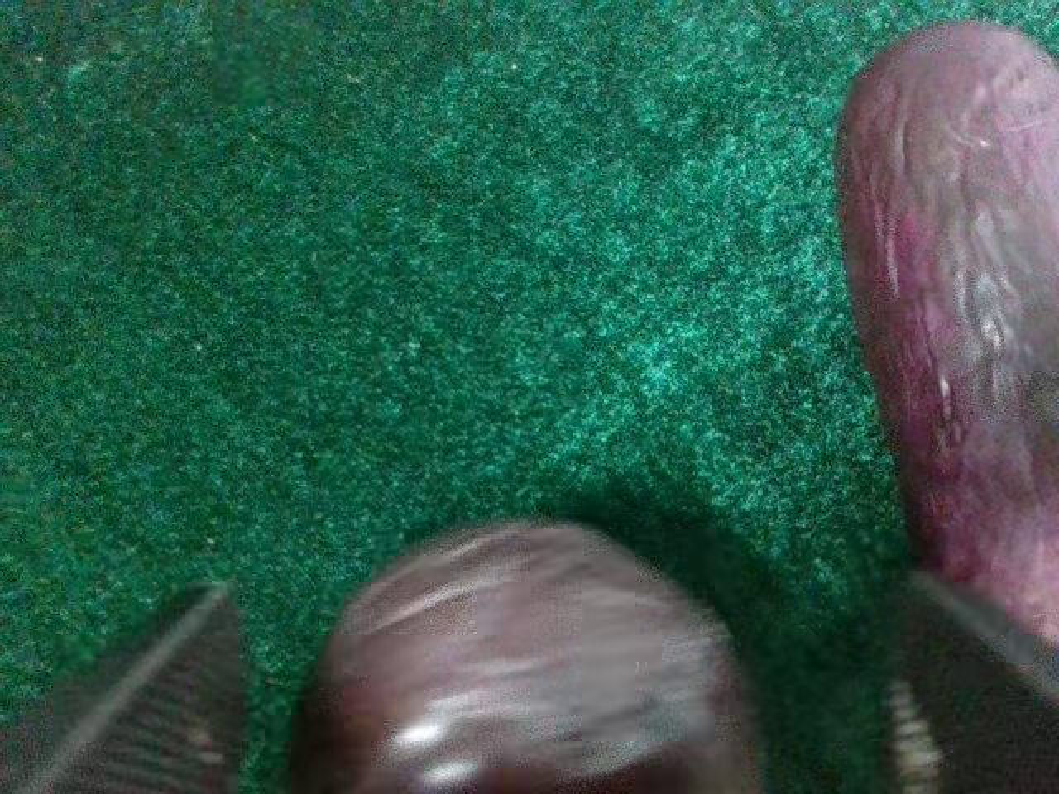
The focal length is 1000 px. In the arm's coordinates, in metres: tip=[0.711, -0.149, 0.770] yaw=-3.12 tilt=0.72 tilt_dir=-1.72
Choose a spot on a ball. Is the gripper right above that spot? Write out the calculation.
Ball: pixel (530, 637)
Spot straight below the gripper: (566, 647)
Offset right in the image ~ -0.005 m
Offset up in the image ~ 0.001 m
Image right, in the arm's axes = (cos(yaw), sin(yaw)) = (cos(-3.12), sin(-3.12)) = (-1.000, -0.022)
Image up, in the arm's axes = (-sin(yaw), cos(yaw)) = (0.022, -1.000)
Move = offset right * image right + offset up * image up = -0.005 * (-1.000, -0.022) + 0.001 * (0.022, -1.000) = (0.005, -0.001) m
New position = tip + move = (0.711, -0.149) + (0.005, -0.001) = (0.716, -0.150) m
Length of the move = sqrt(0.005**2 + (-0.001)**2) = 0.005 m
Lined up (within 0.02 m)? 0.005 < 0.02, so yes
